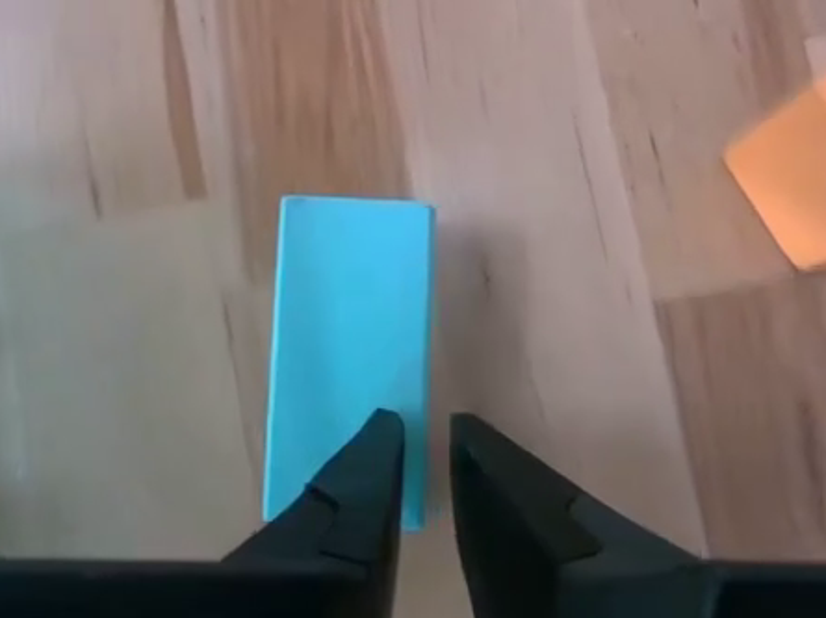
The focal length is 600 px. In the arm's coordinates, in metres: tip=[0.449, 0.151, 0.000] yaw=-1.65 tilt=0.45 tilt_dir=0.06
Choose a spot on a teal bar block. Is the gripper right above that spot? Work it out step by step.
Teal bar block: pixel (348, 344)
Going straight down, the gripper lands at: (433, 439)
Error right in the picture ≈ -0.014 m
Error up in the picture ≈ 0.018 m
Picture right, in the arm's axes = (cos(yaw), sin(yaw)) = (cos(-1.65), sin(-1.65)) = (-0.079, -0.997)
Picture up, in the arm's axes = (-sin(yaw), cos(yaw)) = (0.997, -0.079)
Move = error right × picture right + error up × picture up = -0.014 × (-0.079, -0.997) + 0.018 × (0.997, -0.079) = (0.019, 0.013) m
Target = tip + move = (0.449, 0.151) + (0.019, 0.013) = (0.468, 0.164) m
Length of the move = √(0.019² + 0.013²) = 0.023 m
Lined up (within 0.02 m)? 0.023 ≥ 0.02, so no
